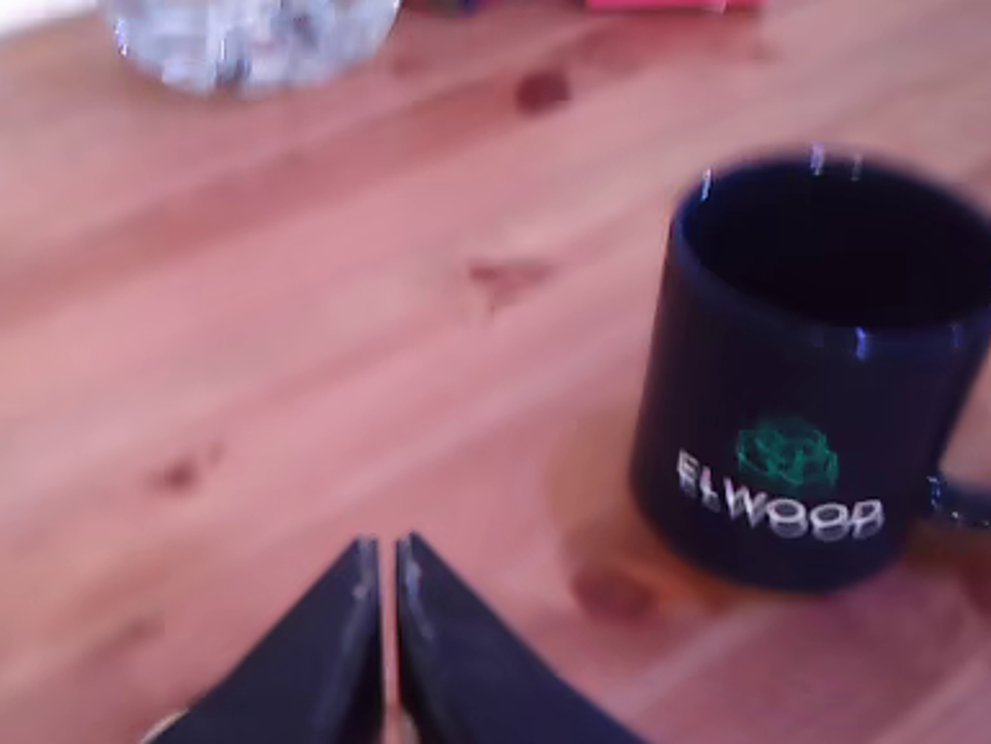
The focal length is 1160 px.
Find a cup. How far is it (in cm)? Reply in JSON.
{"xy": [819, 369], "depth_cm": 27.2}
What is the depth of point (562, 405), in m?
0.385
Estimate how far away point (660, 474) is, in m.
0.330
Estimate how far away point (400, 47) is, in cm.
58.0
